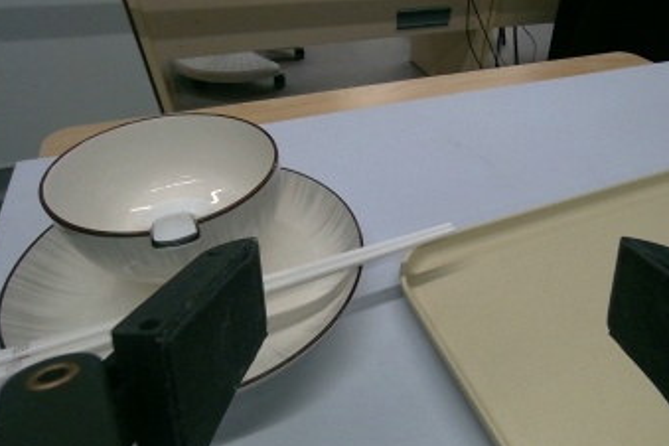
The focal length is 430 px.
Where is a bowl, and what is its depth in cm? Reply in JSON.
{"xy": [160, 190], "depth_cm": 26.4}
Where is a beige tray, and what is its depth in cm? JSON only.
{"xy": [508, 283], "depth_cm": 27.0}
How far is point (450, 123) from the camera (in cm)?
42.6
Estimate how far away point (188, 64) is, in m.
1.698
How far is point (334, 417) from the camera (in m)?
0.203
